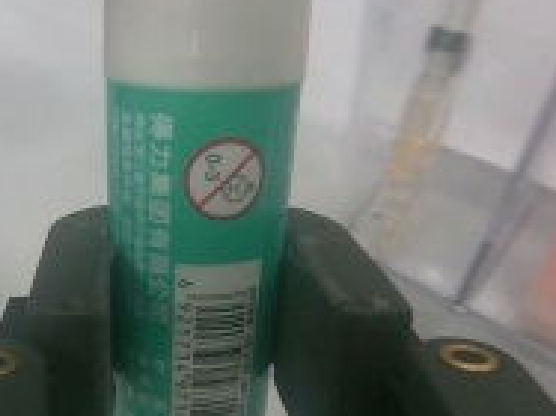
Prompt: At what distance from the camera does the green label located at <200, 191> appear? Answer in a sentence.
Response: It's about 8.5 centimeters away.

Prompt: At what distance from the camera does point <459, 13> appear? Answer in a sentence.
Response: It's about 13.6 centimeters away.

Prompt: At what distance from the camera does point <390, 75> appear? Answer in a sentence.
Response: It's about 15.6 centimeters away.

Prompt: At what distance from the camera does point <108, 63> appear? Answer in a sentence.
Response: It's about 8.6 centimeters away.

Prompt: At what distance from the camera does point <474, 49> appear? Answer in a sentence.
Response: It's about 14.0 centimeters away.

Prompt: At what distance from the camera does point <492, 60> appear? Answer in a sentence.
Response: It's about 14.0 centimeters away.

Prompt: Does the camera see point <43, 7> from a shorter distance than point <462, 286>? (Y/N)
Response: N.

